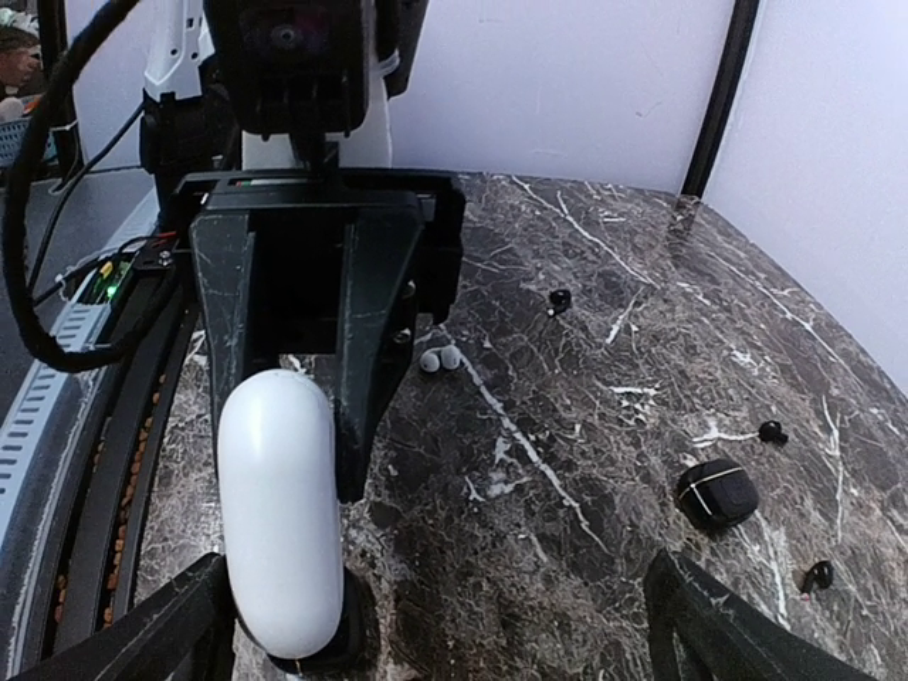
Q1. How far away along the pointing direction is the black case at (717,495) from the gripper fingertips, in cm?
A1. 11.7 centimetres or so.

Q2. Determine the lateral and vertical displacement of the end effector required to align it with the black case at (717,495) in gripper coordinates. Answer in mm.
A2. The sideways and vertical offset from the gripper's axis to the black case at (717,495) is 159 millimetres right and 97 millimetres down.

